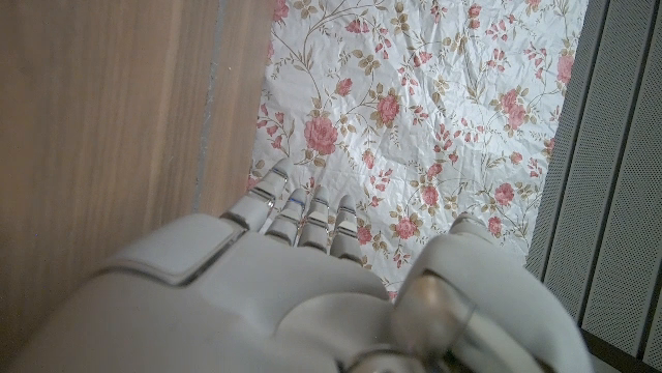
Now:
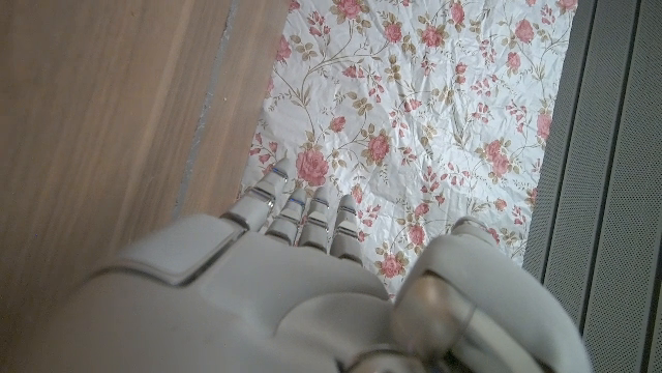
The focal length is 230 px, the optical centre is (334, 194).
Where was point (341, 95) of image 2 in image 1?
[346, 55]
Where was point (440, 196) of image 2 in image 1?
[453, 154]
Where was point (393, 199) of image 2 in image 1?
[405, 161]
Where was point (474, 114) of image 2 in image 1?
[489, 62]
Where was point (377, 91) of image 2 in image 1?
[383, 46]
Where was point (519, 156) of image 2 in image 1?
[537, 105]
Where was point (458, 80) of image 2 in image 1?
[472, 25]
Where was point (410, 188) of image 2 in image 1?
[422, 148]
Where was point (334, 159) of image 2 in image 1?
[343, 124]
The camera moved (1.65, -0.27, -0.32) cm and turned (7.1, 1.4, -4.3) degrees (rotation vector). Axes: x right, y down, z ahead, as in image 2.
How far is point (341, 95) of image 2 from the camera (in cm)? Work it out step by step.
Same point in image 1: (346, 55)
Lens distortion: small, but non-square pixels can throw off triangulation
Depth by eye ≈ 57.5 cm
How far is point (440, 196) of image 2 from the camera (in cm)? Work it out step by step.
Same point in image 1: (453, 154)
Lens distortion: small
With the camera's turn undone = (453, 154) rotated by (-7.1, -1.4, 4.3) degrees = (446, 192)
Disparity in x = 446 - 440 = 6 px, too small to triangulate
Depth by eye ≈ 62.1 cm
